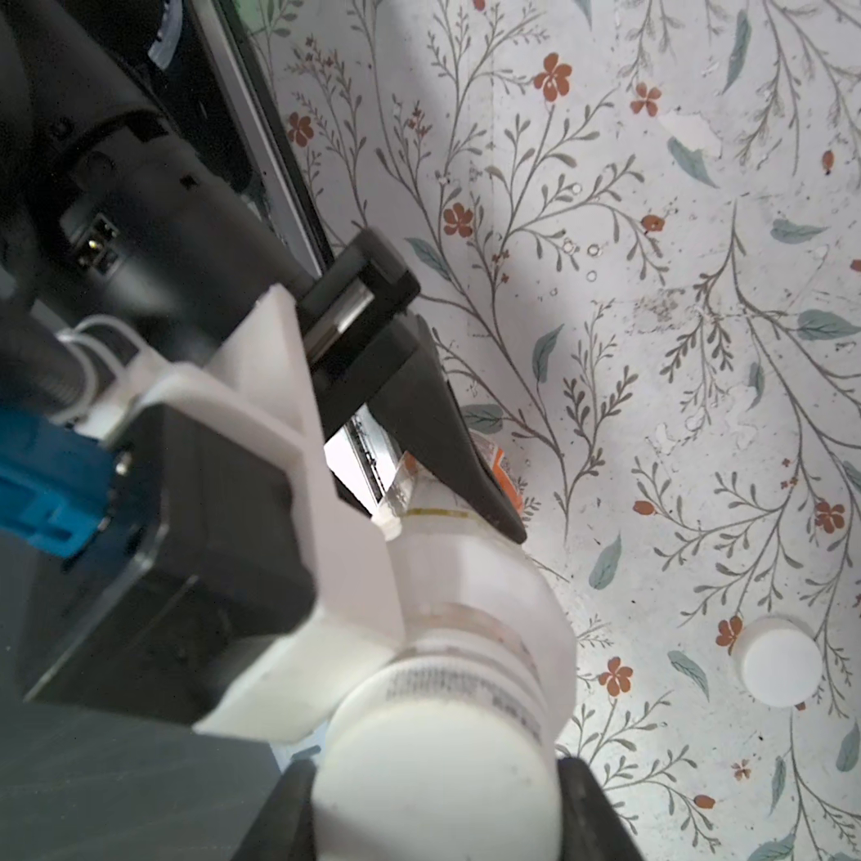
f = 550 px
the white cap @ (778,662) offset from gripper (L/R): Right 17.0 centimeters.
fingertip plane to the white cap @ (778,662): 14.7 centimeters.
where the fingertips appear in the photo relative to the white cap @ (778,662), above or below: Below.
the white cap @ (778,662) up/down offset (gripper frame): Down 11.1 centimeters.
